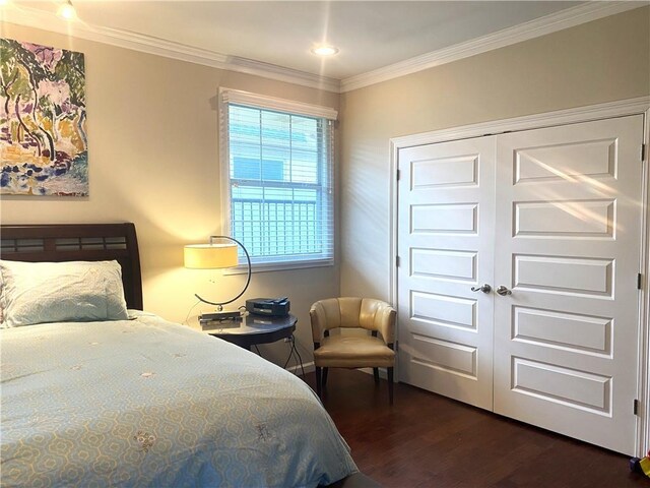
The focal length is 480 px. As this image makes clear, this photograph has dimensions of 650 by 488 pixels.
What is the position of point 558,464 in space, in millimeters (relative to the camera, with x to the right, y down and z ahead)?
(1316, 1242, 2695)

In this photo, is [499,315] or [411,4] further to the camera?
[499,315]

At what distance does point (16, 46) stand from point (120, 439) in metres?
2.61

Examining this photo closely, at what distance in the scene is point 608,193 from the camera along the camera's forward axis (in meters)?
2.77

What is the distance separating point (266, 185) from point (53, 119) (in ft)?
5.21

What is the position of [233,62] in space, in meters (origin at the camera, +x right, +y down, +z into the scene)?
(-0.71, -1.40, 3.69)

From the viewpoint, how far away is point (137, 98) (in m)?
3.27

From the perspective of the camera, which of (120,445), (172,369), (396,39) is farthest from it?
(396,39)

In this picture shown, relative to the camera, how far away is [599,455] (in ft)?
9.09

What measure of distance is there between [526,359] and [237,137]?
266cm

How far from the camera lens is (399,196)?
394cm

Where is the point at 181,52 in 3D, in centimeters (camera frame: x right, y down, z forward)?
(-103, -138, 343)

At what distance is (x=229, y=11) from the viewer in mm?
2848

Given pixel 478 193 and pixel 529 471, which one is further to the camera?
pixel 478 193

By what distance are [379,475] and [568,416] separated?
130 cm

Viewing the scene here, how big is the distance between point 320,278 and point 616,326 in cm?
235

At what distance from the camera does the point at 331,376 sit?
4.12m

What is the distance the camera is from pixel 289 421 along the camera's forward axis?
154 centimetres

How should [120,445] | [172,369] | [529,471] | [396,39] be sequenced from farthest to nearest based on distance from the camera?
[396,39] → [529,471] → [172,369] → [120,445]

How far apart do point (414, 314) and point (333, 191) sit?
1346mm

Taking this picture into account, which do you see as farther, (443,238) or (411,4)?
(443,238)

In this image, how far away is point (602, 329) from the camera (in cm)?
282

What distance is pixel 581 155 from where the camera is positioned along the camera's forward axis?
2.87 meters
